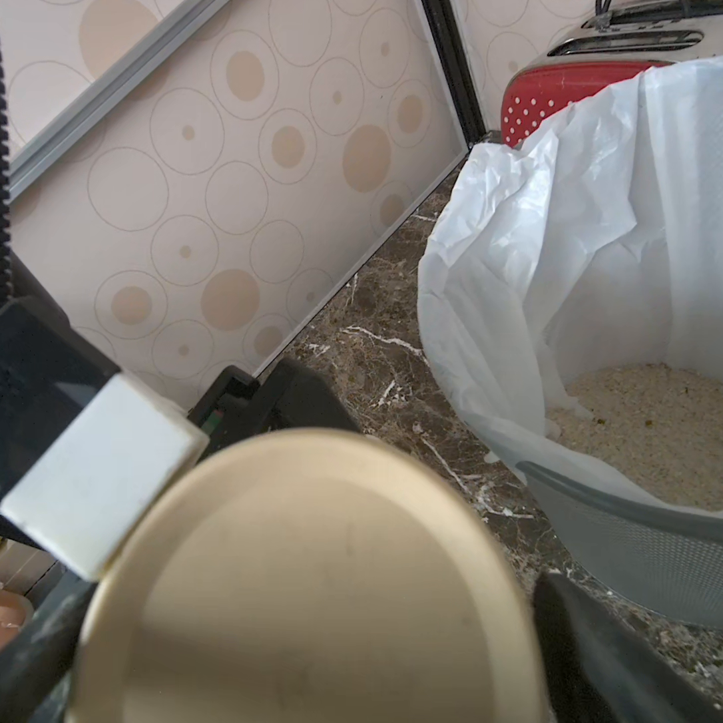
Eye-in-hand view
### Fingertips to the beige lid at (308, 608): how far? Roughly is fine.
Around 2 cm to the beige lid at (308, 608).

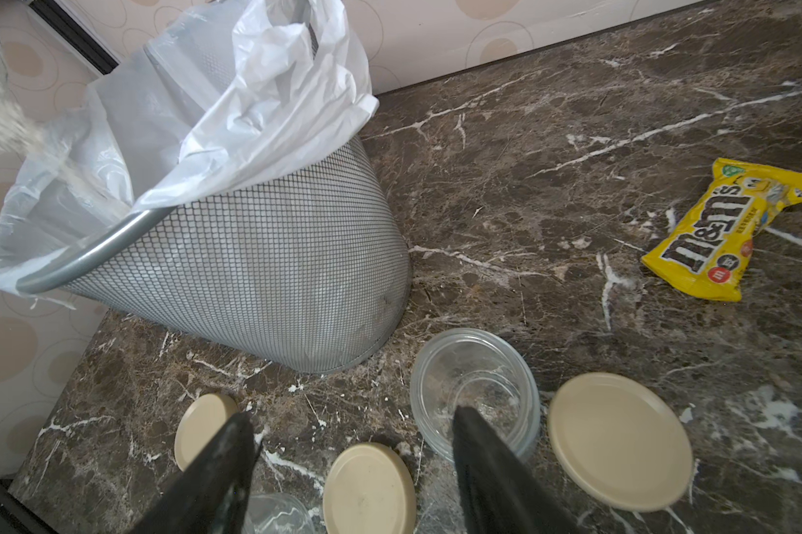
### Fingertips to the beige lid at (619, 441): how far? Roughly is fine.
Around 25 cm to the beige lid at (619, 441).

